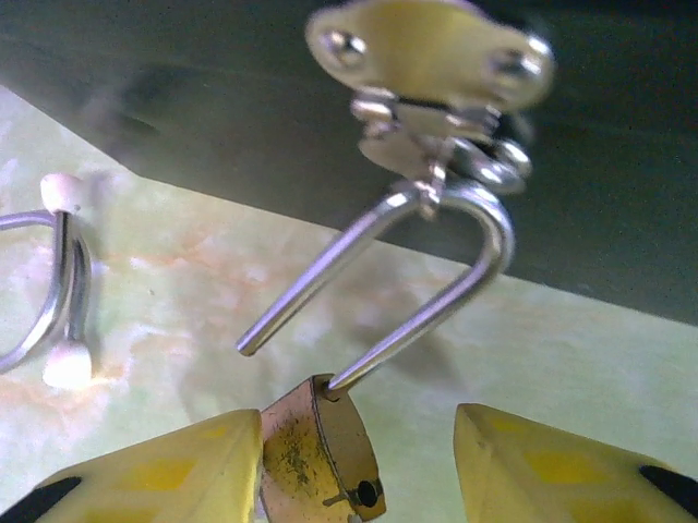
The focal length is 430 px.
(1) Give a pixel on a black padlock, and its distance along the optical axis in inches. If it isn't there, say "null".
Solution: null
